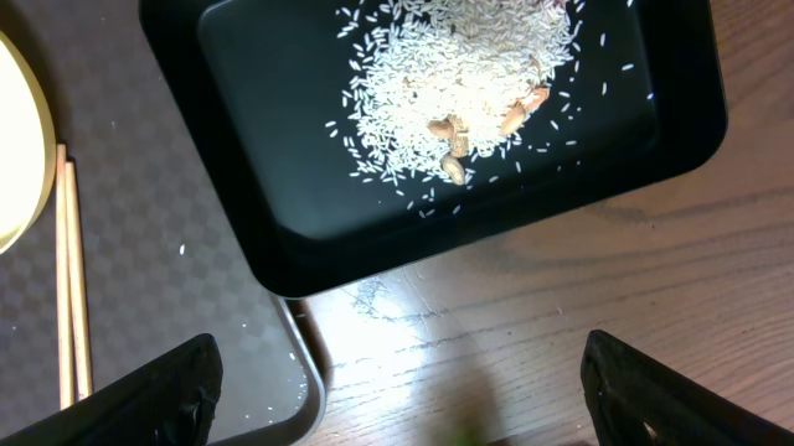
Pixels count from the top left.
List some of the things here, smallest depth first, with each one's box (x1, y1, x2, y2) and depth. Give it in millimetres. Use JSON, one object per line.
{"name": "black rectangular tray", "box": [140, 0, 727, 297], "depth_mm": 244}
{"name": "brown peanut", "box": [440, 154, 465, 186], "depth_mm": 249}
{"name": "wooden chopstick", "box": [66, 161, 93, 400], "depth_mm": 270}
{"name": "gray baking tray", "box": [0, 0, 325, 445], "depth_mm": 271}
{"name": "wooden chopstick", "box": [56, 145, 74, 409], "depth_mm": 276}

